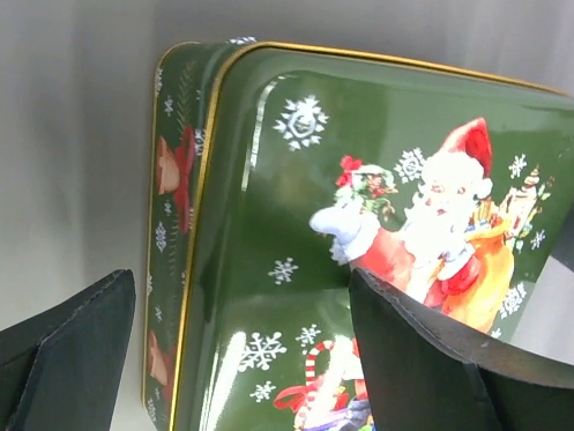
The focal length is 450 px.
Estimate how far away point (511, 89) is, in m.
0.158
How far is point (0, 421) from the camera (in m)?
0.069
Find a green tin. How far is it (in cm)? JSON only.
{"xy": [307, 163], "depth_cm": 12.6}
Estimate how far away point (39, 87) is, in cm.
14.7
